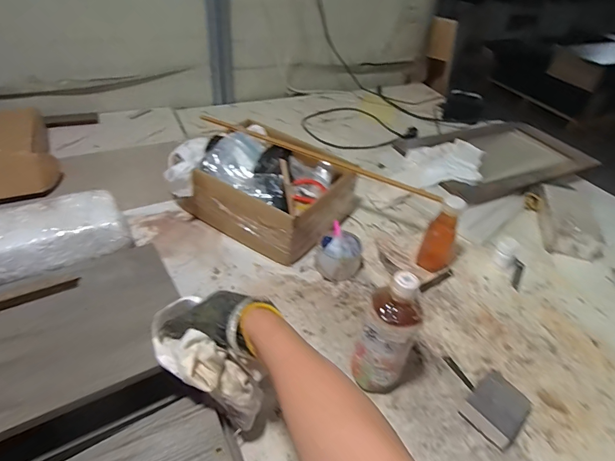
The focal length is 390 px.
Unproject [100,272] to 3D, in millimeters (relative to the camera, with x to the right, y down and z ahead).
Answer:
(-343, 69, 663)

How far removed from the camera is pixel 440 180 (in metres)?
0.979

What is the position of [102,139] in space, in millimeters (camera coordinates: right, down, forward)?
(-599, -267, 1159)

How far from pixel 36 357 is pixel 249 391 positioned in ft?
0.884

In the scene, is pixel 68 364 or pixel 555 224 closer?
pixel 68 364

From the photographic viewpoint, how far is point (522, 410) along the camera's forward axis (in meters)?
0.558

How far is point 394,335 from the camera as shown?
1.605ft

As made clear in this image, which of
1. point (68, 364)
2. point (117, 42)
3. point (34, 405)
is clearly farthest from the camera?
point (117, 42)

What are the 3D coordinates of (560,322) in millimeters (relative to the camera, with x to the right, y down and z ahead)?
(467, 169, 721)

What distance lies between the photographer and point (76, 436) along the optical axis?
1.561 feet

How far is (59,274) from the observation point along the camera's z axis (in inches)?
26.35

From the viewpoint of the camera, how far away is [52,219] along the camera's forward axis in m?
0.672

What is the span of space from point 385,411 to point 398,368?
0.068 meters

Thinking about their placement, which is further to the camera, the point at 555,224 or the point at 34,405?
the point at 555,224

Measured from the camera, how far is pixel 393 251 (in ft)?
2.800

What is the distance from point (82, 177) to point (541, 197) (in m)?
1.164

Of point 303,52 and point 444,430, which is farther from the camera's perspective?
point 303,52

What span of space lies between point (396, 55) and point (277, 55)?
53.1 centimetres

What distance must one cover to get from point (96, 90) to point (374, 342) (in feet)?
3.940

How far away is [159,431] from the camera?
41.2 cm

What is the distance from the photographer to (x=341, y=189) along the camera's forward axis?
31.52 inches

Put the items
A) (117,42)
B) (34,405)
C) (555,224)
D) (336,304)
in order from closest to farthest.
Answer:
(34,405) → (336,304) → (555,224) → (117,42)

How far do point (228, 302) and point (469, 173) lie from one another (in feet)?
2.553
